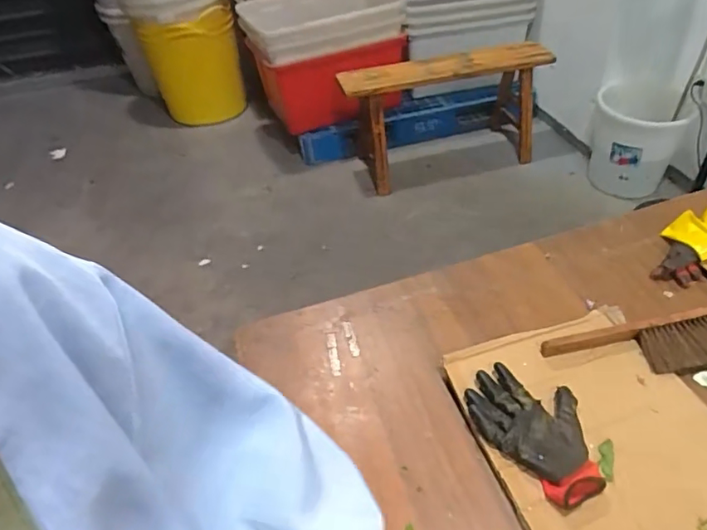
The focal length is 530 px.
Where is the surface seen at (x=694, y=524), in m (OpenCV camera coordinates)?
(0.408, 0.311, 0.590)

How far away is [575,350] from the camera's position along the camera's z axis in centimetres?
78.2

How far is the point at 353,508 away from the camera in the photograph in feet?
1.231

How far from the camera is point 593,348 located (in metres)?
0.783

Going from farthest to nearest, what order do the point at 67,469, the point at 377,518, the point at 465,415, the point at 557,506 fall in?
the point at 465,415 > the point at 557,506 > the point at 377,518 > the point at 67,469

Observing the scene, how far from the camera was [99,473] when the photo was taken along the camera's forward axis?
0.727 ft

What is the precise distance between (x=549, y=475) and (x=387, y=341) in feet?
1.029

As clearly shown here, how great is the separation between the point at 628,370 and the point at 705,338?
15.8cm

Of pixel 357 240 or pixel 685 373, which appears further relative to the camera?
pixel 357 240

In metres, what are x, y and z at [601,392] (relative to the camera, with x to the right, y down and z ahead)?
(0.361, 0.186, 0.732)

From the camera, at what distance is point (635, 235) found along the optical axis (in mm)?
1019

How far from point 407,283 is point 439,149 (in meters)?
1.996

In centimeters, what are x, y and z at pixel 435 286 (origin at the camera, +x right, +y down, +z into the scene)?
(14.7, 3.9, 92.5)

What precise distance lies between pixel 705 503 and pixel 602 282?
39.9cm

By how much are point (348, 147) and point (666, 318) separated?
76.33 inches

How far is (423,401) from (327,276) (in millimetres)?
1342

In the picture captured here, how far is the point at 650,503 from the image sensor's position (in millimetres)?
612

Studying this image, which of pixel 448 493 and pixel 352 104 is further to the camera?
pixel 352 104

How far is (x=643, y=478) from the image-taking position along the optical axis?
636mm

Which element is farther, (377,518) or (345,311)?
(345,311)

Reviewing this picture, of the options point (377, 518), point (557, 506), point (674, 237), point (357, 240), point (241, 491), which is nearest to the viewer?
point (241, 491)

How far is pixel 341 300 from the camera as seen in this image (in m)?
0.925

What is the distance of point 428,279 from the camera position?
942 mm
